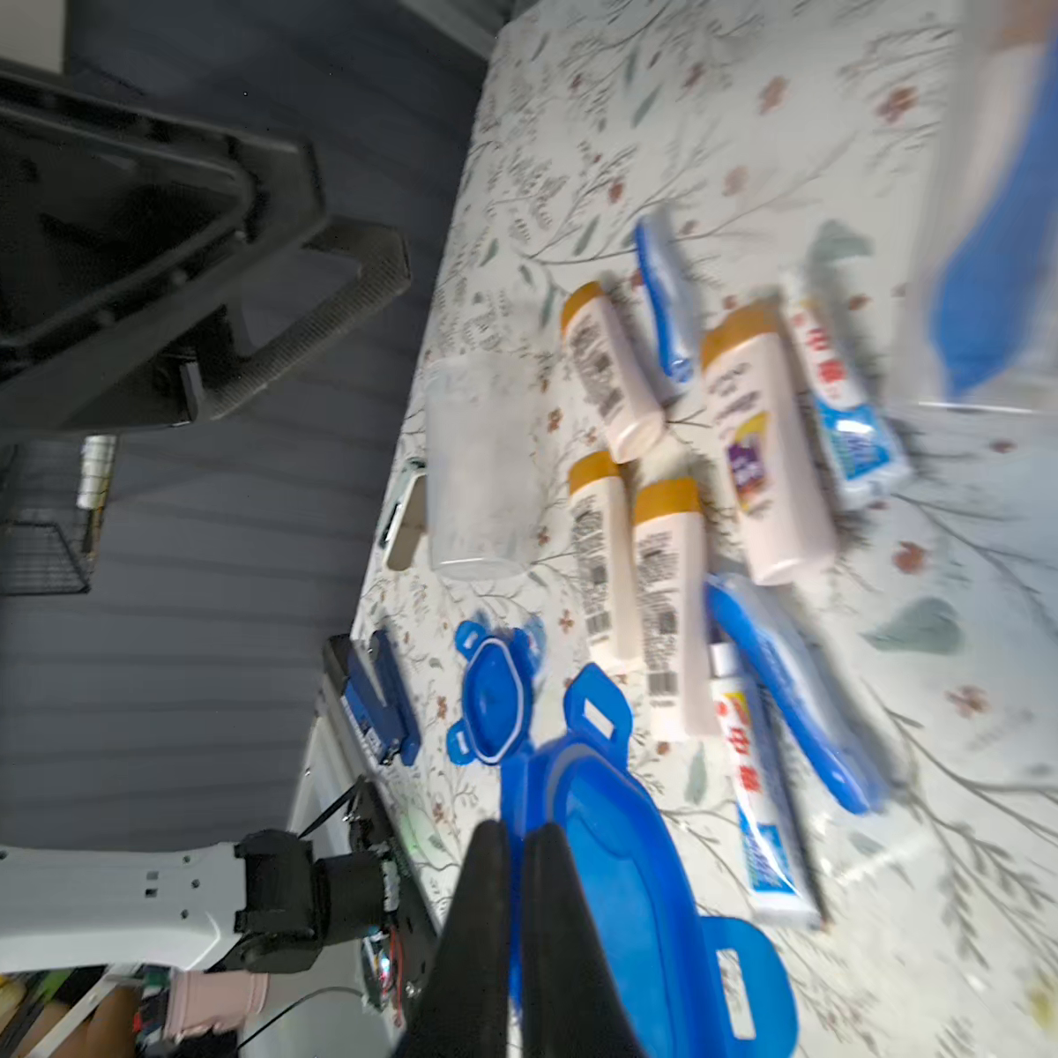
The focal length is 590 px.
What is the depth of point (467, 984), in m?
0.06
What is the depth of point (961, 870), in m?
0.20
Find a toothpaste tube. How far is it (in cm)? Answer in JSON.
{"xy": [860, 443], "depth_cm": 23.3}
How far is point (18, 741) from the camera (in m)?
0.63
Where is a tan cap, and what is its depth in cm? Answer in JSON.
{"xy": [666, 497], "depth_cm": 30.5}
